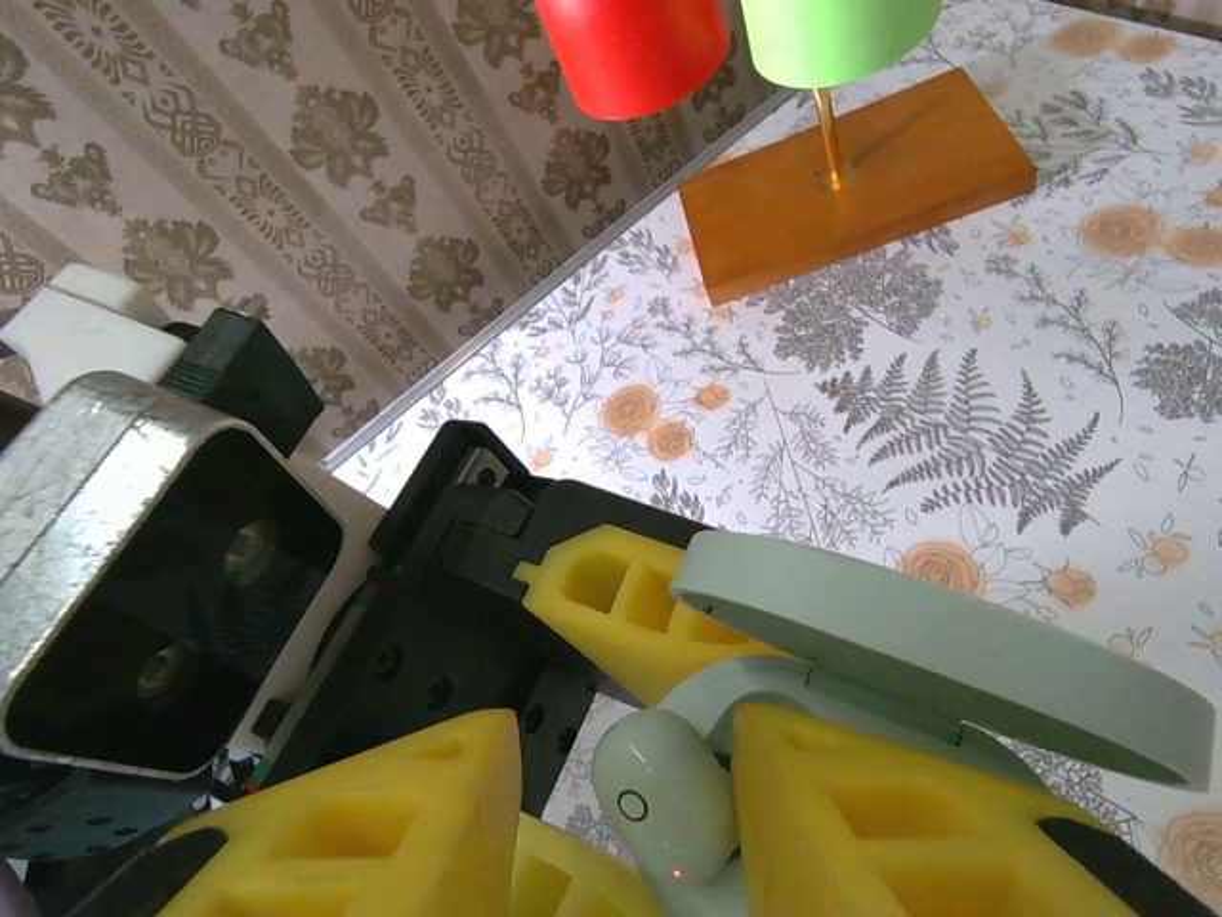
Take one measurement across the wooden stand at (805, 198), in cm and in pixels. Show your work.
True span: about 20.9 cm
Edge pixels: (694, 239), (1004, 126)
Apparent span = sqrt((1004 - 694)^2 + (239 - 126)^2) = 330 px
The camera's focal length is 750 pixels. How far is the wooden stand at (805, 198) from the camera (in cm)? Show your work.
Distance from the camera = focal length * true span / apparent span = 750 * 20.9 / 330 = 47.5 cm
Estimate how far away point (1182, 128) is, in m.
0.443
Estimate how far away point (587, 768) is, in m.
0.383
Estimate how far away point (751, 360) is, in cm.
47.6
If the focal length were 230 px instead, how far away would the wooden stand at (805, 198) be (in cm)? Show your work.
Distance from the camera = focal length * true span / apparent span = 230 * 20.9 / 330 = 14.6 cm
